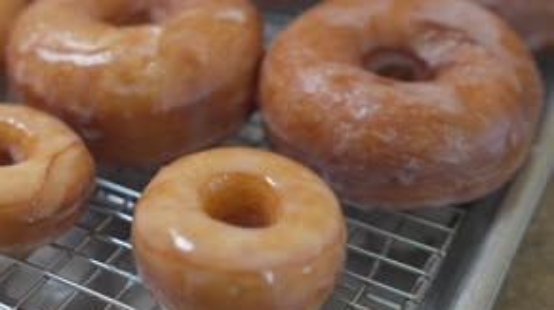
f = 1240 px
- the glazed donut seen at (402, 97) z distance from camera: 40.2 cm
